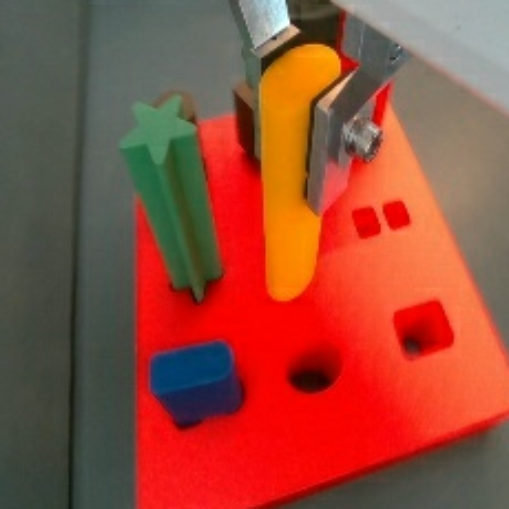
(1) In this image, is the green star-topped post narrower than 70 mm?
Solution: Yes.
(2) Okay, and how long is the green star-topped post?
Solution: 101 mm.
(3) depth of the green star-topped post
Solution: 168 mm.
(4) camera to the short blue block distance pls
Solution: 161 mm.
